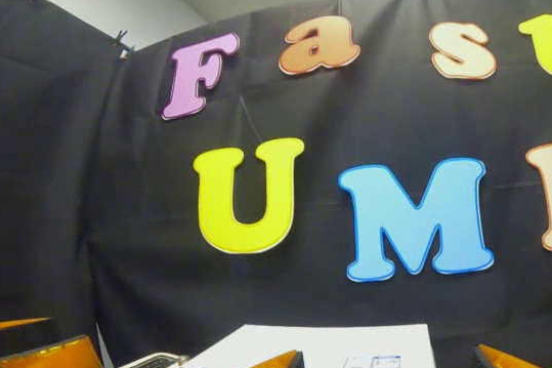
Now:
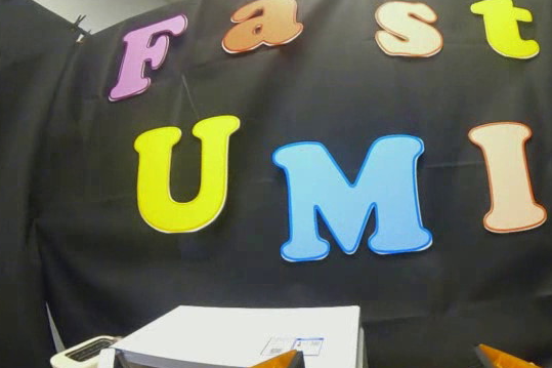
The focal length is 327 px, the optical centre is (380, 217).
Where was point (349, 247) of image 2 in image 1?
[414, 267]
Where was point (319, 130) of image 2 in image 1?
[382, 153]
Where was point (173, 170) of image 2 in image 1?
[236, 192]
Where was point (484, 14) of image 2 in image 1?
[533, 34]
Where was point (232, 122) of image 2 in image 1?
[297, 145]
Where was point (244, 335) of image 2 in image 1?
[319, 355]
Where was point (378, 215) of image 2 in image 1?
[442, 236]
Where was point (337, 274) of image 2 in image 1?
[402, 293]
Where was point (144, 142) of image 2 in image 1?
[204, 163]
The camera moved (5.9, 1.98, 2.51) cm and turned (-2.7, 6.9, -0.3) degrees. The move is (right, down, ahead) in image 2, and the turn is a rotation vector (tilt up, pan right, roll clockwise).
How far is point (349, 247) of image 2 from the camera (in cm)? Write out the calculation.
Same point in image 1: (414, 267)
Lens distortion: too large to triangulate
Depth by eye ≈ 72.2 cm
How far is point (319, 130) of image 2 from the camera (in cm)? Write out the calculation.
Same point in image 1: (382, 153)
Lens distortion: too large to triangulate
Depth by eye ≈ 72.8 cm
